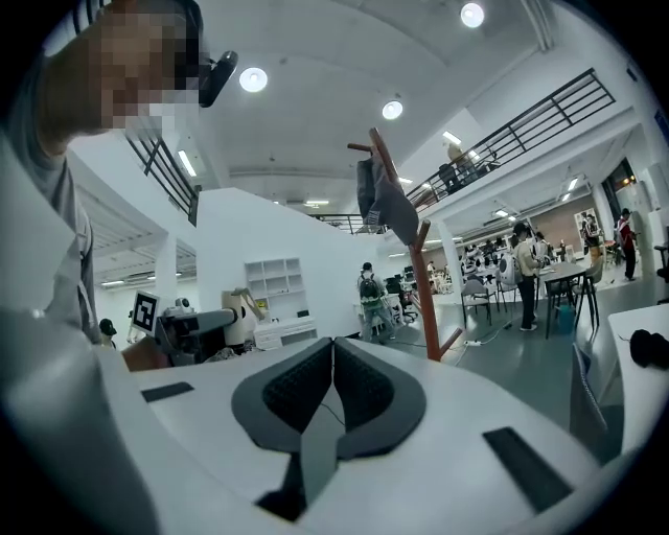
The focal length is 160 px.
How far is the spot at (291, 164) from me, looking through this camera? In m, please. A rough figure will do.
5.05
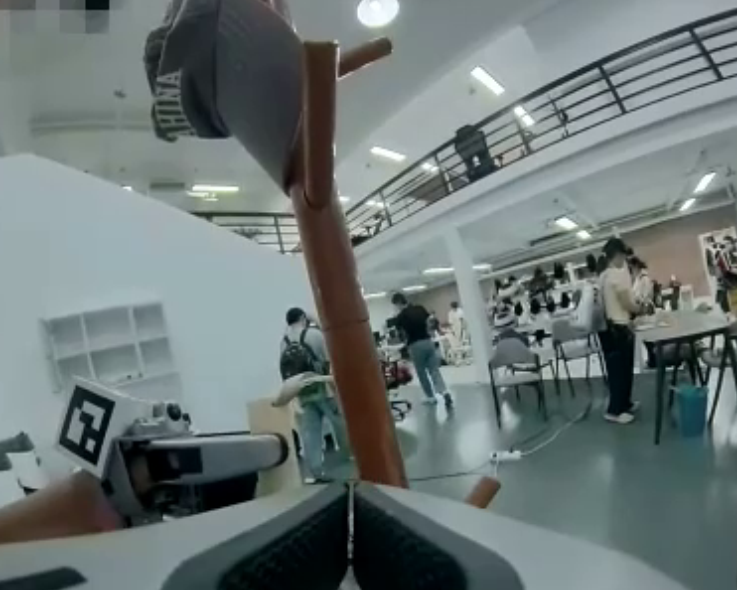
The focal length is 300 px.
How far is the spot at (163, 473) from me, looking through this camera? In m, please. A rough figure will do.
0.17
